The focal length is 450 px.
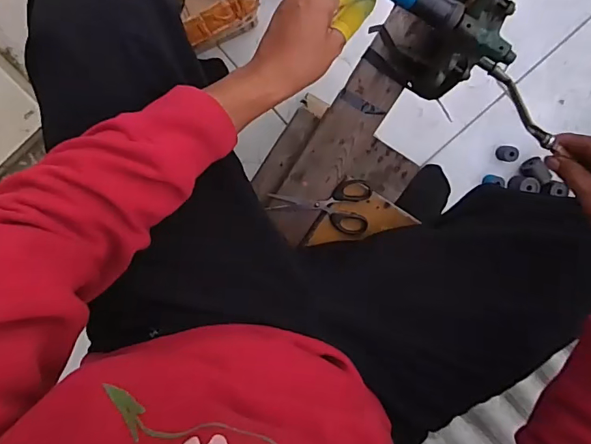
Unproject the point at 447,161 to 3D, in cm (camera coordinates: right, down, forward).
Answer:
(32.7, -13.5, 95.2)

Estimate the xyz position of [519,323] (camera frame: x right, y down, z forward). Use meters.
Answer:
(0.273, 0.120, 0.557)

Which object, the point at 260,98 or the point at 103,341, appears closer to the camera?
the point at 260,98

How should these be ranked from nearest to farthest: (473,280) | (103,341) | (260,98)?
(260,98), (103,341), (473,280)

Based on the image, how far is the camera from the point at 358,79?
0.559 meters

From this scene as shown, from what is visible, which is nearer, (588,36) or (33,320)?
(33,320)

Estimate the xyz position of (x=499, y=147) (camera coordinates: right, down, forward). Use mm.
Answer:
(448, -169, 966)

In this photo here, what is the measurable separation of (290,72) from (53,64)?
0.751 ft

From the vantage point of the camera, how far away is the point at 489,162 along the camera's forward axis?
979 millimetres

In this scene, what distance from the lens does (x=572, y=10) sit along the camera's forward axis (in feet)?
2.963

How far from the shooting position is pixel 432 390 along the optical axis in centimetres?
61.6

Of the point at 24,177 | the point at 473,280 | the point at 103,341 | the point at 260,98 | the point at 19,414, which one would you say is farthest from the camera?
the point at 473,280

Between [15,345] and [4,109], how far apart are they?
0.733 m

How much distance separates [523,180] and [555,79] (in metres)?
0.234

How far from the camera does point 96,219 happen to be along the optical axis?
1.209 feet

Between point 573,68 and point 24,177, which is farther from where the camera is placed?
point 573,68

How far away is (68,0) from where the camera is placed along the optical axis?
1.318ft

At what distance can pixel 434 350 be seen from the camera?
0.624 metres

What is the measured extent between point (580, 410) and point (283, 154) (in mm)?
425

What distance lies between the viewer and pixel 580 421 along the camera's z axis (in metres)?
0.407

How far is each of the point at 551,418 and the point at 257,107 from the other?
0.402m

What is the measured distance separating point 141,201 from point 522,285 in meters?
0.455

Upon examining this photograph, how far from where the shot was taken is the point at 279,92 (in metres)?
0.425
